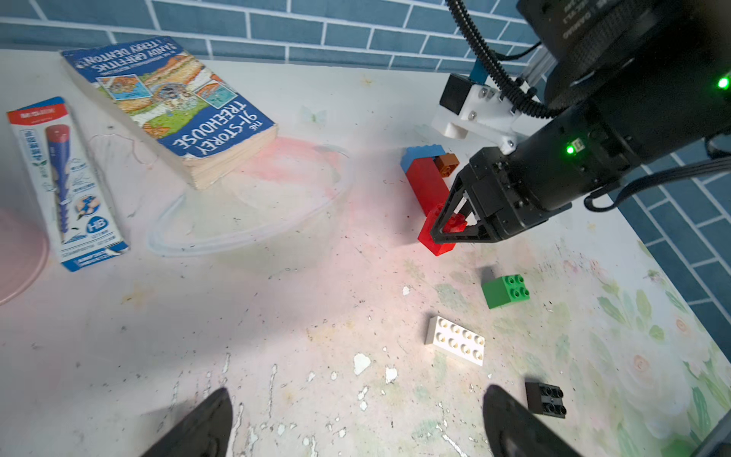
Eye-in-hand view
Range to pixel (287,192)? Roughly is fine. Answer: About 33 cm
Depth to pixel (176,99), please. Roughly is fine. Answer: About 31 cm
How far does the camera sit from pixel (380,71)? Roughly is fine. Answer: About 49 cm
Is pixel (217,38) or pixel (177,53) the nearer one? Answer: Pixel (177,53)
Distance between pixel (380,71) and pixel (369,337) please
Roughly is fine. Answer: About 46 cm
So how far away from us is pixel (369,337) in this picture? Roughly is fine. Answer: About 29 cm
If I drew a straight line from pixel (176,99) to pixel (177,53), how long would it be? Roughly is fine. Answer: About 9 cm
Are the camera and pixel (522,98) separated by more than 14 cm? Answer: Yes
